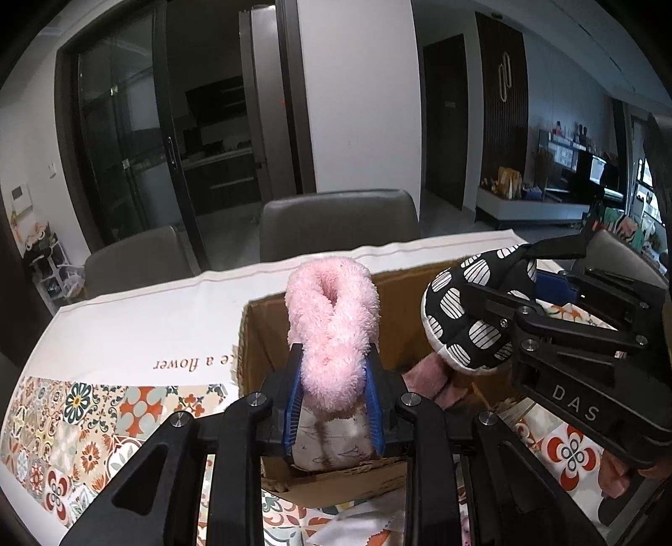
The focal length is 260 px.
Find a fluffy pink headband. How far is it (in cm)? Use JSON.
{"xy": [327, 319], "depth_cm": 11.4}
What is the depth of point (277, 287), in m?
0.48
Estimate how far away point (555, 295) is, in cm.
11.2
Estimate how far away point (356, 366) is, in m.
0.10
